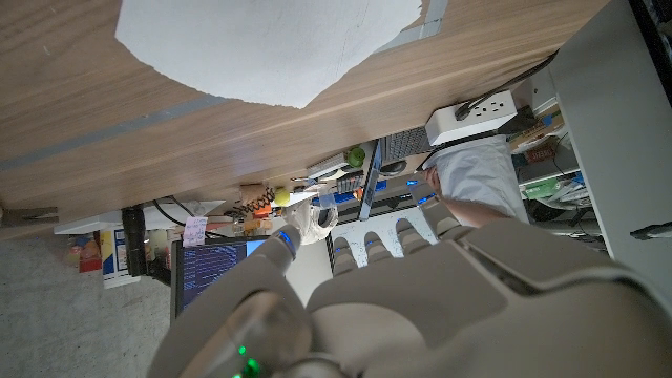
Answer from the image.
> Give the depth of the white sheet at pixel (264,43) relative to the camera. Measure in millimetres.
about 214 mm
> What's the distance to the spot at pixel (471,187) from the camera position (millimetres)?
about 971 mm
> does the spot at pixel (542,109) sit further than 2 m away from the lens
no
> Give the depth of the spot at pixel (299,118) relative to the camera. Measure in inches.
about 14.0 in
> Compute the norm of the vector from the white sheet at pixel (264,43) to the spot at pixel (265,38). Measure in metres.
about 0.006 m
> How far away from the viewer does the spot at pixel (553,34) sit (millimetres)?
about 301 mm
